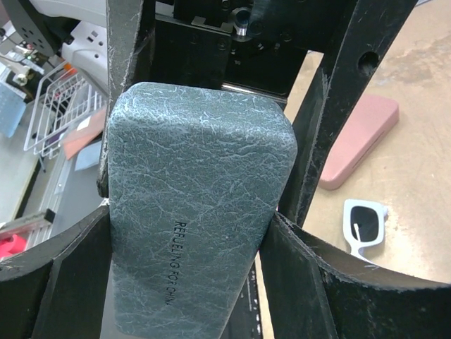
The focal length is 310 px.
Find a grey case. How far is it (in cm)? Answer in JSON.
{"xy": [201, 143], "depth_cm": 10.2}
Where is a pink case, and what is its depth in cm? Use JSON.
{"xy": [373, 118], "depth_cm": 44.6}
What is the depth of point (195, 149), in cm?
10.3
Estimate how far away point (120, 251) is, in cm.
13.0
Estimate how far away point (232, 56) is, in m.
0.174
